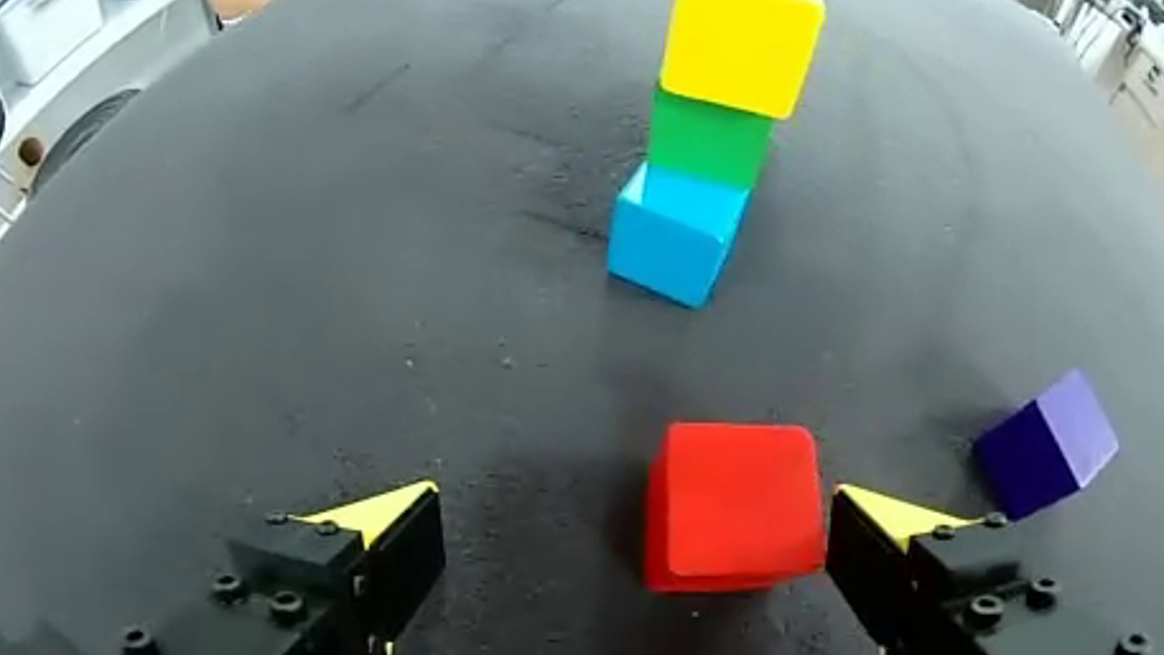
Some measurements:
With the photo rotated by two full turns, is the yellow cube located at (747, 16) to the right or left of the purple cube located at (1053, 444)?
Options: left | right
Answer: left
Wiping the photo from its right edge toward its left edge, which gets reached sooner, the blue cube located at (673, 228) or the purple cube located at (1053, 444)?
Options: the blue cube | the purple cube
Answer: the purple cube
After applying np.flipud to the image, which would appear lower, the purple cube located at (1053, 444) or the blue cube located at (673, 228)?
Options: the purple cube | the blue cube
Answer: the blue cube
